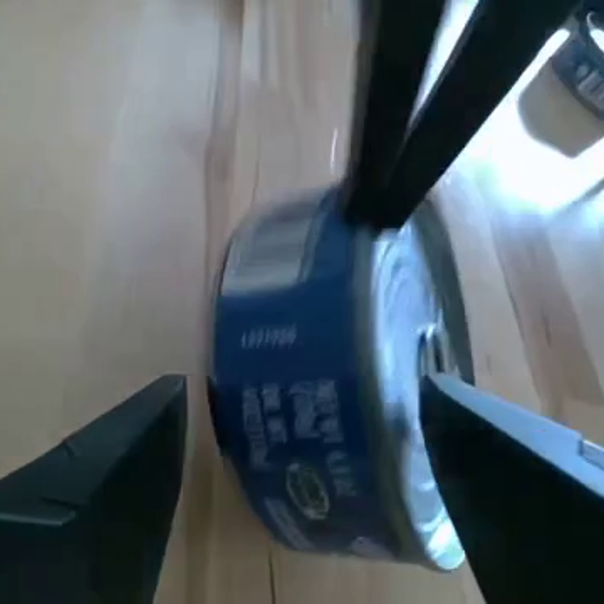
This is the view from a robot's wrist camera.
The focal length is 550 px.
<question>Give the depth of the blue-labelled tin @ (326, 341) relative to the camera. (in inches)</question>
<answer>~3.4 in</answer>
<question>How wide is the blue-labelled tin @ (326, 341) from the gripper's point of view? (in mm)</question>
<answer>~37 mm</answer>
